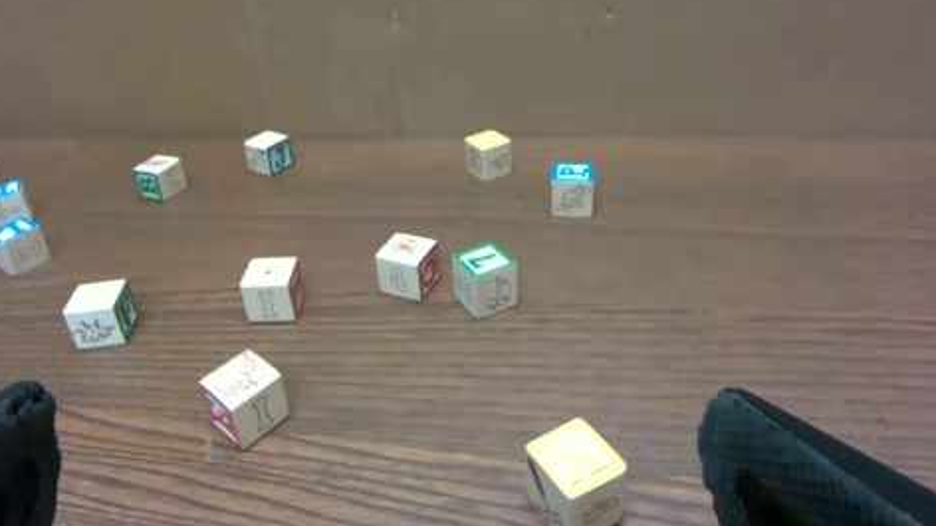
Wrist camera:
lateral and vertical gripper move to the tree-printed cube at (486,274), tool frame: Right 5.3 centimetres / down 14.0 centimetres
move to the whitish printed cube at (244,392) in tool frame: Left 7.6 centimetres / down 15.6 centimetres / forward 17.5 centimetres
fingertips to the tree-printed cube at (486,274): 29.7 centimetres
